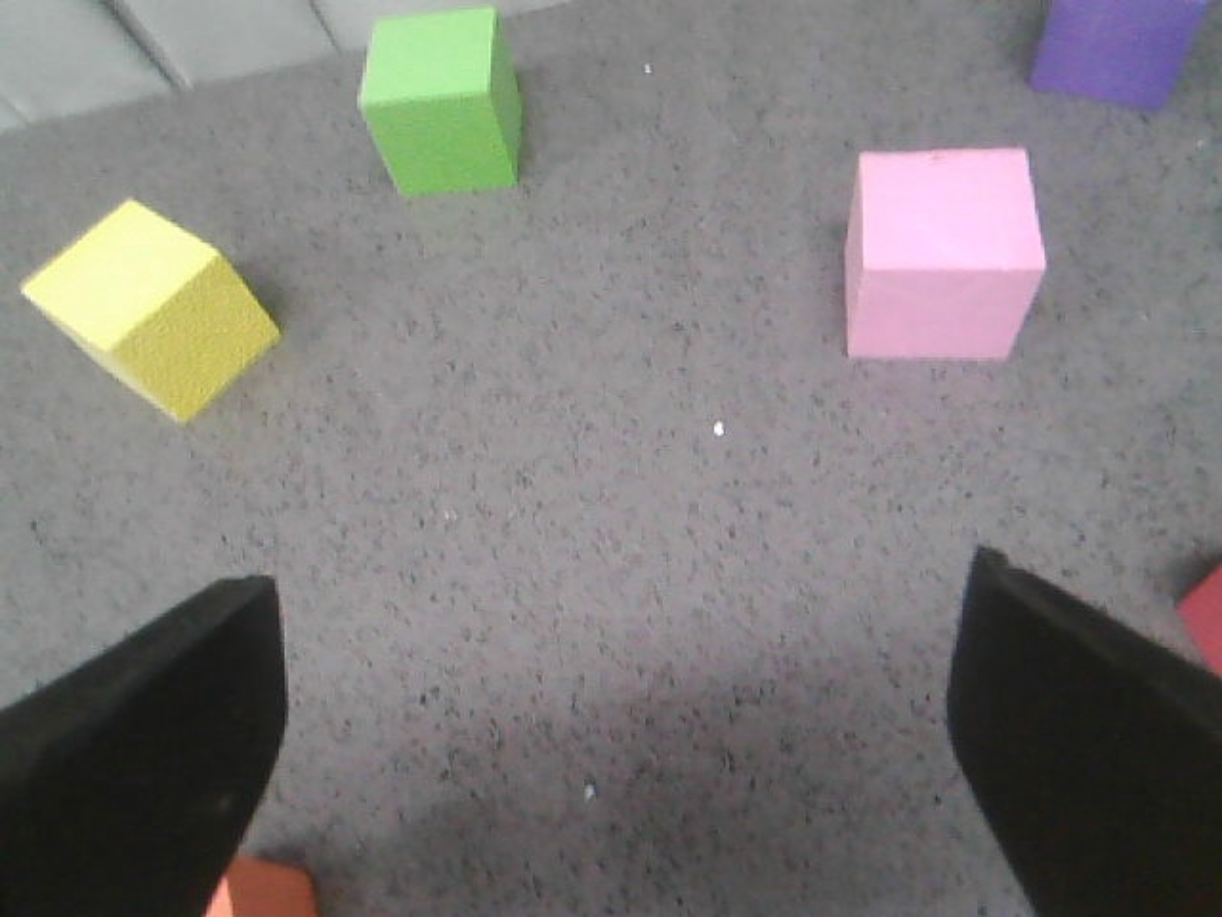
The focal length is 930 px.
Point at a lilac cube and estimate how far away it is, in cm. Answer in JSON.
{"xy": [1104, 48], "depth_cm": 42.3}
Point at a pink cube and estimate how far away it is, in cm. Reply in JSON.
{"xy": [944, 253], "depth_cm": 33.6}
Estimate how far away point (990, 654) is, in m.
0.092
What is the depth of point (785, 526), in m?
0.355
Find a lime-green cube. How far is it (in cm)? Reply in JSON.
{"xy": [440, 90], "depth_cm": 41.9}
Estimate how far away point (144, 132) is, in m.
0.528
